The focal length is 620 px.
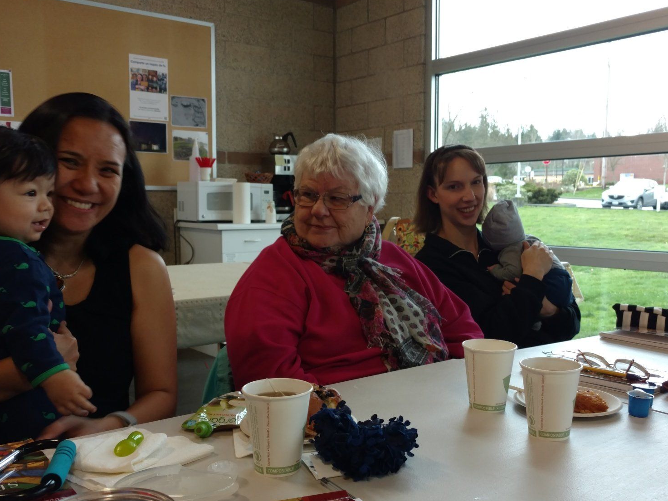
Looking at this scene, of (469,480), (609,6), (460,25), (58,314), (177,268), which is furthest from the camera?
(460,25)

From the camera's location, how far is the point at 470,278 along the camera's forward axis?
7.36ft

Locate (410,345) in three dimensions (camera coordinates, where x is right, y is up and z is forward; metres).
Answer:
(0.20, -0.25, 1.64)

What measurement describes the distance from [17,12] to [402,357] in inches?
148

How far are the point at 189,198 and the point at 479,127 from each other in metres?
2.13

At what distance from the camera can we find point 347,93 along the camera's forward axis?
5.39 metres

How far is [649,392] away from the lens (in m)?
1.23

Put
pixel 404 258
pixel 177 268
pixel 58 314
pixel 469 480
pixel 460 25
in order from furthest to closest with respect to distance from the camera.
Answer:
pixel 460 25 → pixel 177 268 → pixel 404 258 → pixel 58 314 → pixel 469 480

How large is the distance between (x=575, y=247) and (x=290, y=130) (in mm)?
2544

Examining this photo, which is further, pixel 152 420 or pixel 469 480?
pixel 152 420

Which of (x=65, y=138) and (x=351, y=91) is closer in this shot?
(x=65, y=138)

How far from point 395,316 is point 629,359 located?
22.5 inches

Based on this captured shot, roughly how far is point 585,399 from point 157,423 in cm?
79

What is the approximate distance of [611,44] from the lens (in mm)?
3714

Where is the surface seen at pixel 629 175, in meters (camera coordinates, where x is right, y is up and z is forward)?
(1.73, 0.44, 3.65)

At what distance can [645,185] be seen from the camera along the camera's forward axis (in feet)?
11.7

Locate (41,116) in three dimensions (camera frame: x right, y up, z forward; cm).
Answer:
(-64, 29, 139)

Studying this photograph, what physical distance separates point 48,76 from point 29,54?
0.55 feet

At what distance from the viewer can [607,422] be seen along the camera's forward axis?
1.11m

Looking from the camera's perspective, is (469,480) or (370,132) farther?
(370,132)

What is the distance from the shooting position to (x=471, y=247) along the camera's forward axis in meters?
2.43

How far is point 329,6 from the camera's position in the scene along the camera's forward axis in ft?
17.9

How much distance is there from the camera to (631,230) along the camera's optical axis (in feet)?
12.0
